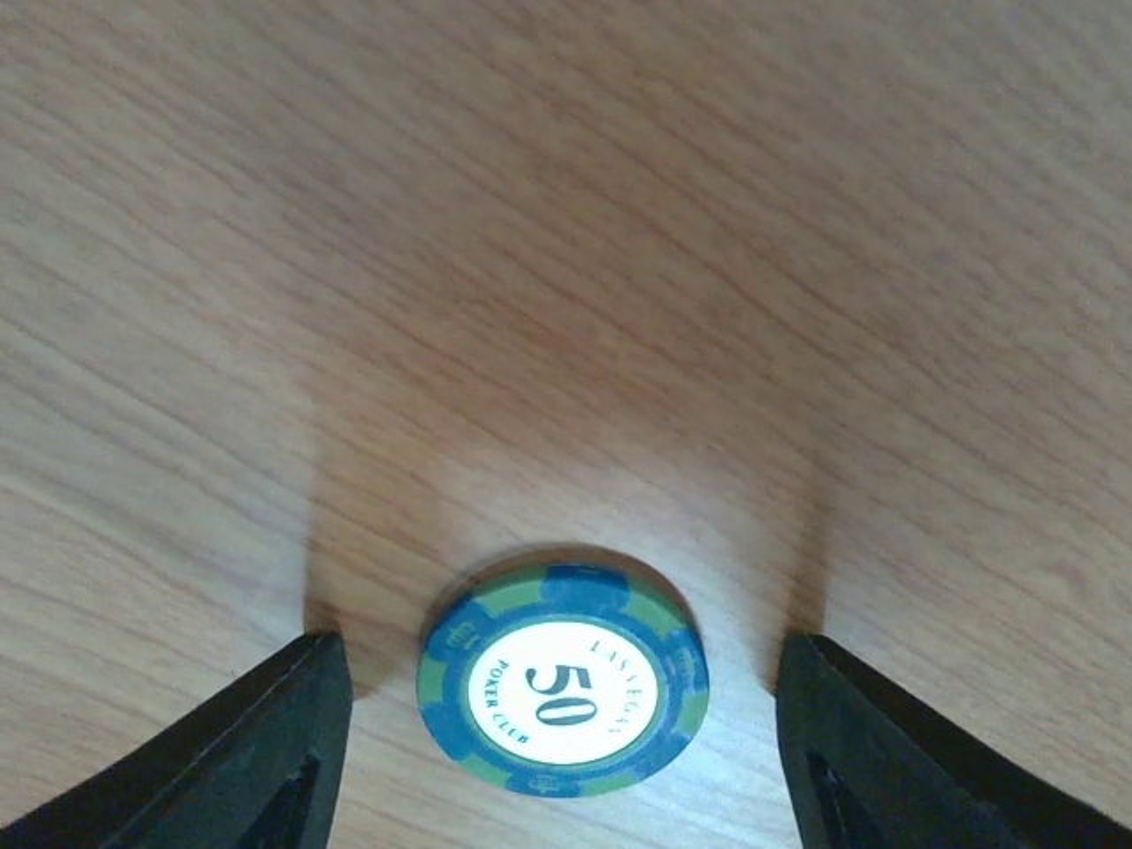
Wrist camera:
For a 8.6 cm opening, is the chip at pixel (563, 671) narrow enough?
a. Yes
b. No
a

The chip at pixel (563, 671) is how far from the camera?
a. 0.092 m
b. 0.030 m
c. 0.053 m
a

